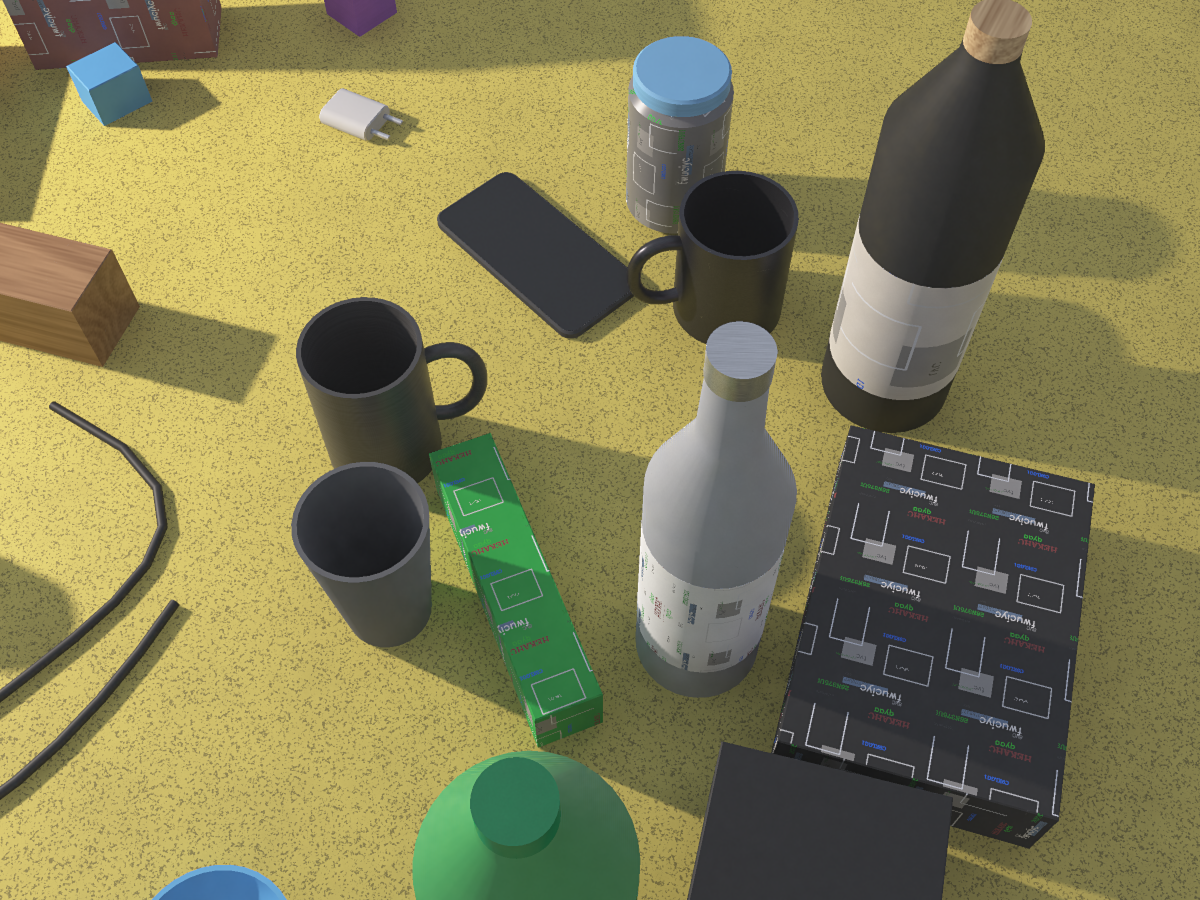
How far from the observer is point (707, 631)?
69.2cm

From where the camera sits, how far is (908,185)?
0.69 meters

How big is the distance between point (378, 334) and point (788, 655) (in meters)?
0.33

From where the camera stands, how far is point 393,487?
29.11 inches

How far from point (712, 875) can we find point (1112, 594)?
342 millimetres

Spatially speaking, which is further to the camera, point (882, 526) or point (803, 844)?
point (882, 526)

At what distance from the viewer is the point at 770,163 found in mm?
1009

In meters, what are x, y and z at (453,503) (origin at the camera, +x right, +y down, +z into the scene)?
(-0.091, 0.033, 0.793)

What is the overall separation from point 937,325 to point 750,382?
282 millimetres

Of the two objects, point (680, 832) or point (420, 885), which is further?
point (680, 832)

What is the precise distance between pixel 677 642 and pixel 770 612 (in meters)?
0.11

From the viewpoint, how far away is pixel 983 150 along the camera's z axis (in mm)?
666

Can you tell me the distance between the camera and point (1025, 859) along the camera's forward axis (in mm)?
724

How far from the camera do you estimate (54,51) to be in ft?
3.45

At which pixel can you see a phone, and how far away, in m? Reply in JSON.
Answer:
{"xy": [537, 254], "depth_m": 0.949}

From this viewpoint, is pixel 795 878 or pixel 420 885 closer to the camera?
pixel 420 885

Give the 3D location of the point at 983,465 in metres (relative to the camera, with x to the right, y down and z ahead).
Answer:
(0.238, 0.010, 0.795)

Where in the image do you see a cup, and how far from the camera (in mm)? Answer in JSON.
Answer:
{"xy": [369, 540], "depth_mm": 785}

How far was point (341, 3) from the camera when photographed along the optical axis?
1.07 m
